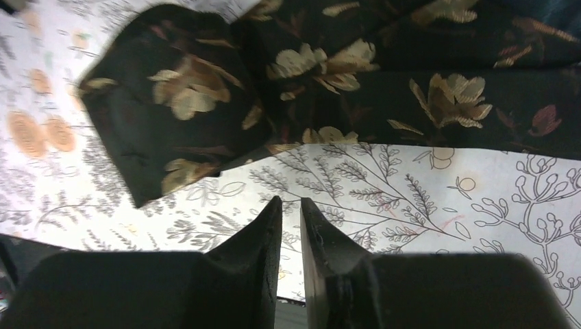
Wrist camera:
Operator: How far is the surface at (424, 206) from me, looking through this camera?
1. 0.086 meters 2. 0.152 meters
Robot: 2
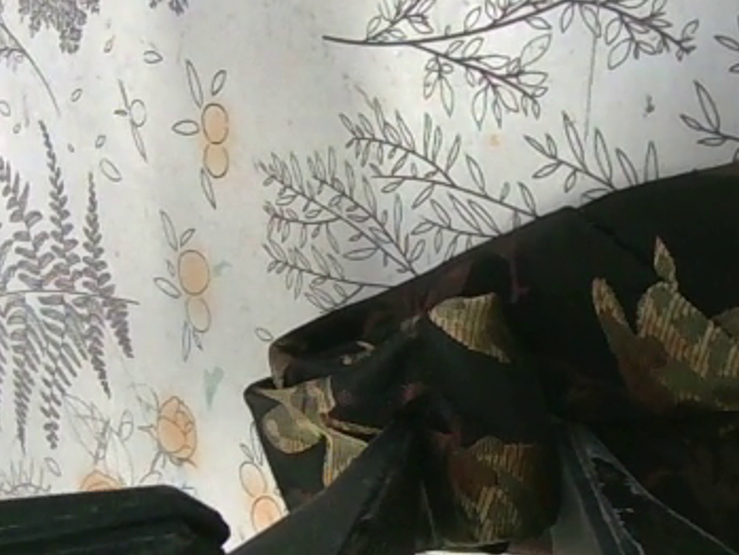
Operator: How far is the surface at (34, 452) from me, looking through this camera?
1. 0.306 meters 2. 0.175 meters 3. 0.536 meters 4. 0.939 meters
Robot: 1
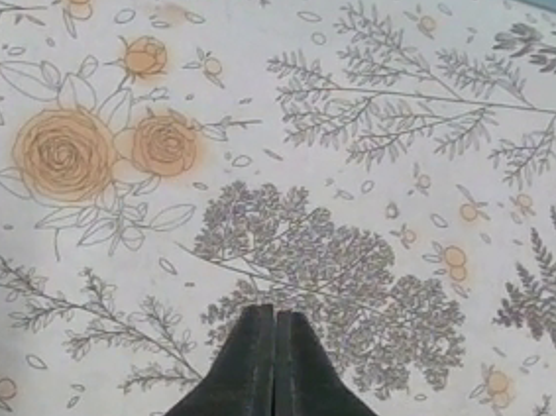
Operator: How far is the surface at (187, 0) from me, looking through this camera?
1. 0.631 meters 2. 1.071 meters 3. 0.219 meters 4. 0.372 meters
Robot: 4
